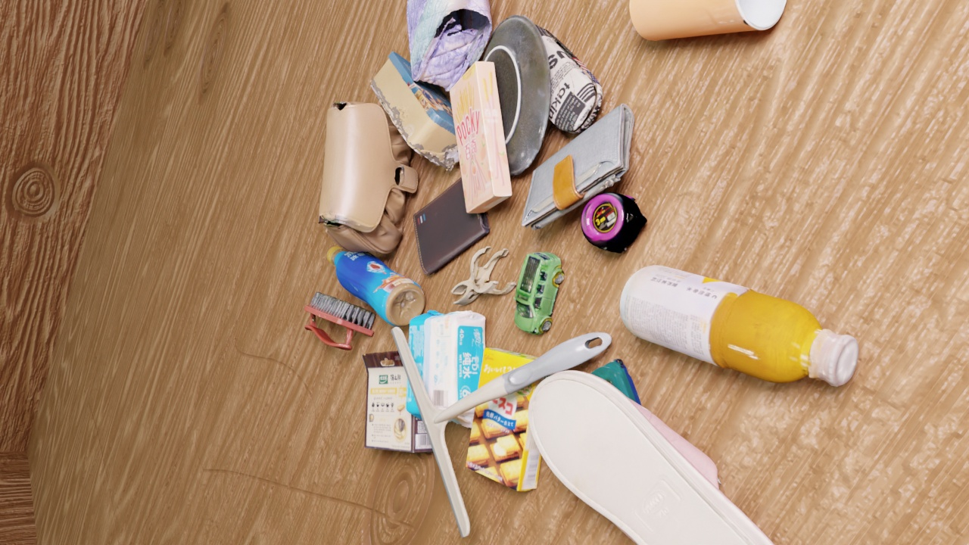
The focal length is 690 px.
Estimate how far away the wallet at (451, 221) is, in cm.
89.8
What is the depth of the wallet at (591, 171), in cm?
70.8
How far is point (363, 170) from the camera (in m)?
0.893
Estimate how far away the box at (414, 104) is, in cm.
91.5
